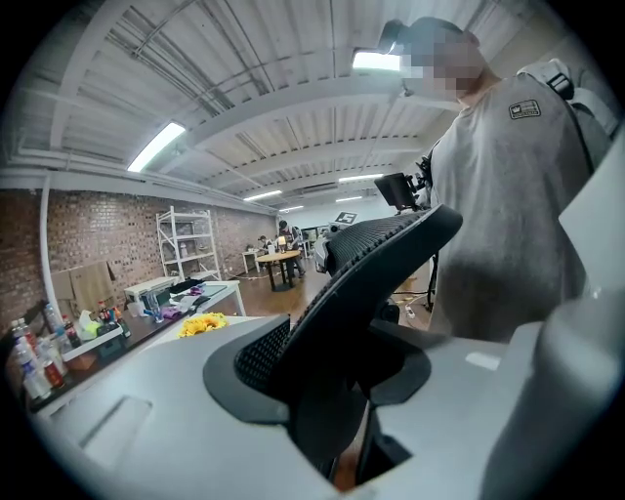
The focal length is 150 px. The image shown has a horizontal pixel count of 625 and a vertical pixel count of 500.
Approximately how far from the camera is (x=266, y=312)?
86.70 inches

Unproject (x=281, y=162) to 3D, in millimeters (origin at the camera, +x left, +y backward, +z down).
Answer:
(729, -3035, -1917)

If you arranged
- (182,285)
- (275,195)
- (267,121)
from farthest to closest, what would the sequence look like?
(275,195) > (267,121) > (182,285)

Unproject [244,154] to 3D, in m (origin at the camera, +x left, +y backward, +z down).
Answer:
(1.472, -2.668, -1.965)

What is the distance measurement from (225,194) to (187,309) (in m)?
3.86

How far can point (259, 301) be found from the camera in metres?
2.66

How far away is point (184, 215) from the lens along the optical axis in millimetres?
2258

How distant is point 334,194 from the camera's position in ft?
15.99

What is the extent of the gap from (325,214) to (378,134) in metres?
3.00

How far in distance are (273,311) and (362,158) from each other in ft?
14.19

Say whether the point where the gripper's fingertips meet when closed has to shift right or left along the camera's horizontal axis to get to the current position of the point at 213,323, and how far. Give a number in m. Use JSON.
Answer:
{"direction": "left", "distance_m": 0.370}

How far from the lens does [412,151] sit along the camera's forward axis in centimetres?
295.5

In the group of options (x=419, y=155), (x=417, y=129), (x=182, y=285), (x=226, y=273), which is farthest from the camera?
(x=226, y=273)

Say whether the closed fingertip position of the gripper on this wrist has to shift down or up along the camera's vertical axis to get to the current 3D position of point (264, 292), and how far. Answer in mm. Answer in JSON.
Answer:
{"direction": "down", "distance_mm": 945}

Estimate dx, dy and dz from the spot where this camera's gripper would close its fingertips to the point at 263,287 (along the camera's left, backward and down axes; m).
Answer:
(1.239, -3.295, 0.930)

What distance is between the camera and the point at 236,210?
4.90 meters

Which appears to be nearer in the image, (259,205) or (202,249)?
(202,249)

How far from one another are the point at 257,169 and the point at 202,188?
1.44 m

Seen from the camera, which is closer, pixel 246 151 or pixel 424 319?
pixel 424 319

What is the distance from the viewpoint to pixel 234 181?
333.3 centimetres

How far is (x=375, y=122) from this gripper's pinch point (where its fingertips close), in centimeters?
329.4

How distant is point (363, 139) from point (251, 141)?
90.97 inches

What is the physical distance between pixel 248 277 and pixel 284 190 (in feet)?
10.08

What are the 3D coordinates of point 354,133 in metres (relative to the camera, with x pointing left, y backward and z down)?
(-0.818, -2.464, -2.278)

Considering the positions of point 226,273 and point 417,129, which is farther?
point 226,273

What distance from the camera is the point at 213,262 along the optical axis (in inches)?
140.14

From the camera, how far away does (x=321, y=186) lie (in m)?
4.83
